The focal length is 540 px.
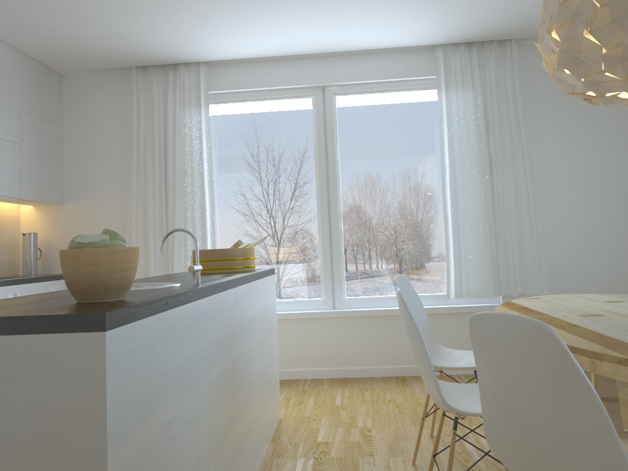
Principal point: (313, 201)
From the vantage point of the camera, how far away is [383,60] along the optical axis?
463 cm

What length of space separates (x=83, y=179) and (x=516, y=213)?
367 cm

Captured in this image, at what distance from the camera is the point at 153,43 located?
4203 millimetres

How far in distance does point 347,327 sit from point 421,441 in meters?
1.60

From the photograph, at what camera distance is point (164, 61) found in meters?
4.61

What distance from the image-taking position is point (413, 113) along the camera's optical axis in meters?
4.67

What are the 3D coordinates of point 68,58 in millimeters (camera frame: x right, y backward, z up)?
(-2009, -4441, 1167)

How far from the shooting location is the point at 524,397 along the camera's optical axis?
121cm

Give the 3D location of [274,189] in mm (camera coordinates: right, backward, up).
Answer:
(-343, -4709, 99)

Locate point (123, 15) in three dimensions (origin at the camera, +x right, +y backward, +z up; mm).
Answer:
(-1294, -3689, 1266)

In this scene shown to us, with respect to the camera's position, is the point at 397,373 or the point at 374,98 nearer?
the point at 397,373

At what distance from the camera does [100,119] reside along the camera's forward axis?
15.7 ft

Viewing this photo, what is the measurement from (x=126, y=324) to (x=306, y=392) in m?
3.05

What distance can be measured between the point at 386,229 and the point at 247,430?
2.47 metres

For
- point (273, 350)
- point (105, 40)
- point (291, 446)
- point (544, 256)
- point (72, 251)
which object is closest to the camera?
point (72, 251)

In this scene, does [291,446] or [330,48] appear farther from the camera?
[330,48]

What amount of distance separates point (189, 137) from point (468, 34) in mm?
2444

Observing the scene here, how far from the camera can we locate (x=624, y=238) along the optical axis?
4359 mm

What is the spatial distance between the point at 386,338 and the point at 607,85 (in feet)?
9.36

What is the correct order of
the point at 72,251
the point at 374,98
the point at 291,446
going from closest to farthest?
the point at 72,251
the point at 291,446
the point at 374,98

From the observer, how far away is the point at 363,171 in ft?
15.3

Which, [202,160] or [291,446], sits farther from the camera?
[202,160]

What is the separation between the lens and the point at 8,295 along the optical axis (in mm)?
3624
